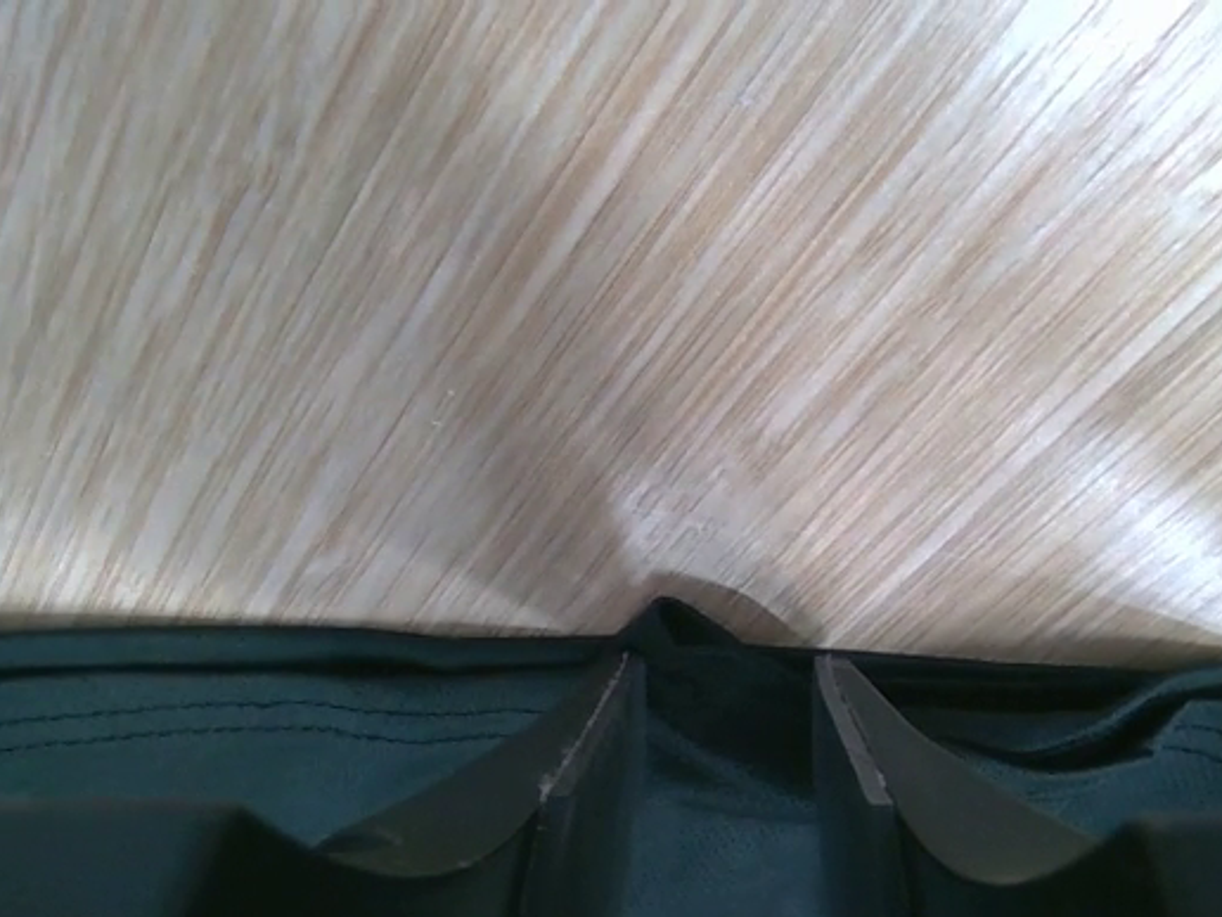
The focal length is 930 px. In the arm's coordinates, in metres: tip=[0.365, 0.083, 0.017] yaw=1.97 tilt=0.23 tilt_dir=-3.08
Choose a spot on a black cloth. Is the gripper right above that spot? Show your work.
Black cloth: pixel (313, 728)
Where the gripper would land: (722, 675)
Error right in the image ≈ -0.065 m
Error up in the image ≈ -0.005 m
Image right, in the arm's axes = (cos(yaw), sin(yaw)) = (cos(1.97), sin(1.97)) = (-0.389, 0.921)
Image up, in the arm's axes = (-sin(yaw), cos(yaw)) = (-0.921, -0.389)
Move = error right × image right + error up × image up = -0.065 × (-0.389, 0.921) + (-0.005) × (-0.921, -0.389) = (0.030, -0.058) m
New position = tip + move = (0.365, 0.083) + (0.030, -0.058) = (0.395, 0.025) m
Distance to move = √(0.030² + (-0.058)²) = 0.065 m
Lined up (within 0.02 m)? 0.065 ≥ 0.02, so no
